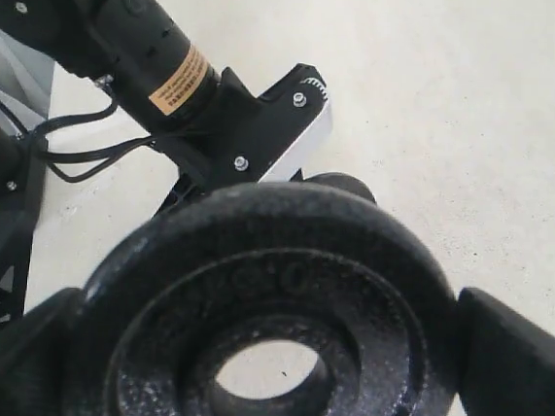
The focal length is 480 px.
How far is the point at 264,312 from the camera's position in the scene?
10.5 centimetres

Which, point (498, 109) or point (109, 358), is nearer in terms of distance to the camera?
point (109, 358)

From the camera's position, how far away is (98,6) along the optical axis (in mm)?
229

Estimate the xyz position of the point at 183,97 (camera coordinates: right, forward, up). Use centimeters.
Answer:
(-5.1, 25.8, 6.0)

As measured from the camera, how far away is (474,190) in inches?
16.80

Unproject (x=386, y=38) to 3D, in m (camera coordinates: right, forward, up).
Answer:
(0.127, 0.556, 0.198)

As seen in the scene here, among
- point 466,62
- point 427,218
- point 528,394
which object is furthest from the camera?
point 466,62

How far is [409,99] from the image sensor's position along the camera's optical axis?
0.499 meters

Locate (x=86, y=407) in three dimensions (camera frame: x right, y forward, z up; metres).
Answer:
(-0.041, 0.105, -0.043)

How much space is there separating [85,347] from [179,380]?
22mm

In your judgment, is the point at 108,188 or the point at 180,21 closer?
the point at 108,188

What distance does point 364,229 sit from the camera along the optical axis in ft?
0.332

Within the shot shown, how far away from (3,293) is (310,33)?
44.9 centimetres

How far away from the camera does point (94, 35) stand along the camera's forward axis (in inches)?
9.16

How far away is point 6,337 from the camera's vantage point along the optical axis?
0.091 m

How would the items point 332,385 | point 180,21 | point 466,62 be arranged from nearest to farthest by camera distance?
point 332,385 < point 466,62 < point 180,21

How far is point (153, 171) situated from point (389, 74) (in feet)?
0.917

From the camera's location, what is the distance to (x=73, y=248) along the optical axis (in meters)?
0.486

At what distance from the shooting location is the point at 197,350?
10.6 centimetres

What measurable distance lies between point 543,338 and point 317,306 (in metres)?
0.044

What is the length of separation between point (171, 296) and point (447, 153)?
1.325 ft

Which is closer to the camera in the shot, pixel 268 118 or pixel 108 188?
pixel 268 118

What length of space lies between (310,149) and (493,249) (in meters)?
0.223
